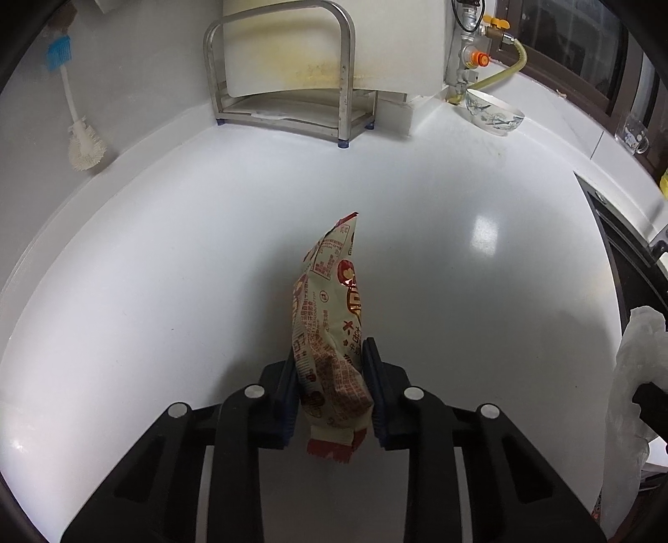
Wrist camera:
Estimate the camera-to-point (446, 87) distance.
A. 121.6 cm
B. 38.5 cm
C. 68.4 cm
B. 38.5 cm
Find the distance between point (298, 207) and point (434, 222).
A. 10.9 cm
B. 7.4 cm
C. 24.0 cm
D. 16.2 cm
A. 10.9 cm
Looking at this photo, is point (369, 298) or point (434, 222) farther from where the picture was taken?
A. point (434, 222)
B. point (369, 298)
A. point (434, 222)
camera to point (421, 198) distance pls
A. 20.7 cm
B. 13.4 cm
A. 20.7 cm
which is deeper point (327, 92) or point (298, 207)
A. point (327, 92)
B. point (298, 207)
A. point (327, 92)
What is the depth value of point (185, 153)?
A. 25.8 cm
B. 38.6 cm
A. 25.8 cm
